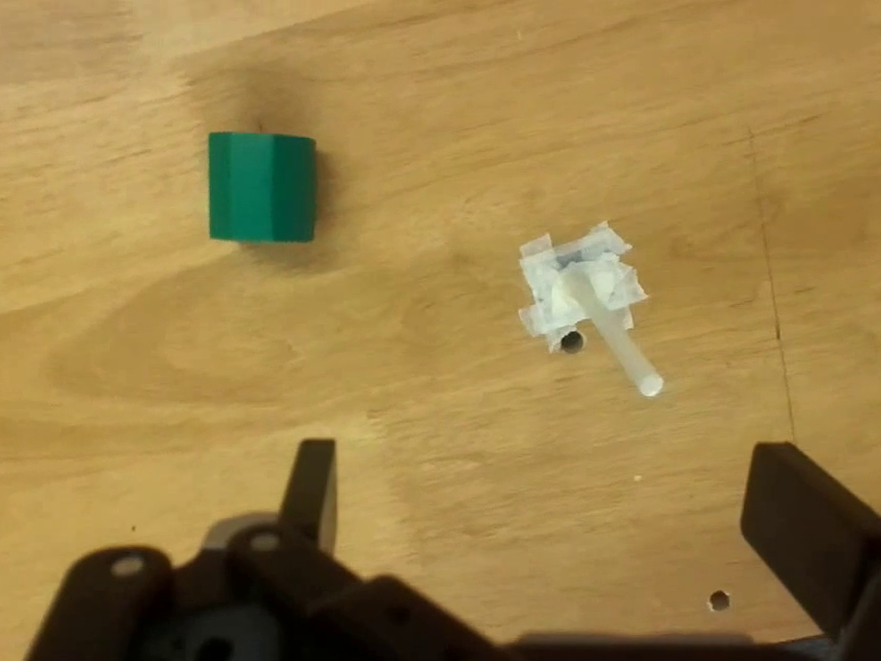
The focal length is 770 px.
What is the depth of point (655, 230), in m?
0.301
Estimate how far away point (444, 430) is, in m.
0.324
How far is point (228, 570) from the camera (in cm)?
11.2
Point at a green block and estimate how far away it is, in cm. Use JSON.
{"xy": [261, 163], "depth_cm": 26.6}
